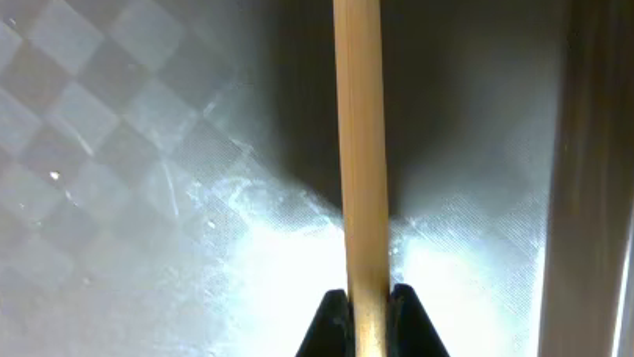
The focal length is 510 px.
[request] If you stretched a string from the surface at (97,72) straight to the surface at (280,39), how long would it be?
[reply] 4 centimeters
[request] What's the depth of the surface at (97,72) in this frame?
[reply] 11 centimeters
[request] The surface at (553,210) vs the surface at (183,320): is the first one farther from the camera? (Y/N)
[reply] N
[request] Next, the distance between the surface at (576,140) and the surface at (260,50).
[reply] 7 centimeters
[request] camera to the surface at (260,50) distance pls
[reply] 10 centimeters
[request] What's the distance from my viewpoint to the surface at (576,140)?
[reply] 10 centimeters
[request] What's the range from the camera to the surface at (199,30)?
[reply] 10 centimeters
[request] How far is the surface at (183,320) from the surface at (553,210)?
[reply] 9 centimeters
